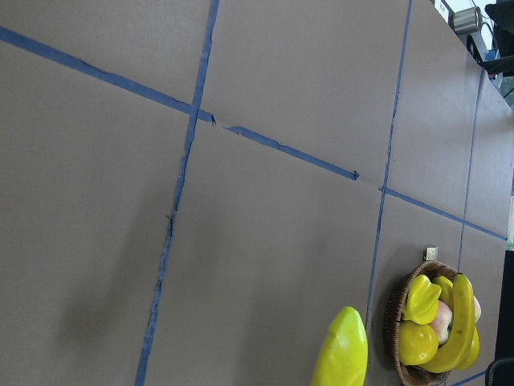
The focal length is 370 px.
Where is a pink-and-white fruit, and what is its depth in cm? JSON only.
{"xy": [442, 322], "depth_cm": 64.9}
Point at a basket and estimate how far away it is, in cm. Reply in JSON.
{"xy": [430, 267], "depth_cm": 69.5}
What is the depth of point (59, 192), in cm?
29.6
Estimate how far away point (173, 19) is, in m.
0.357
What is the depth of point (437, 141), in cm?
78.3
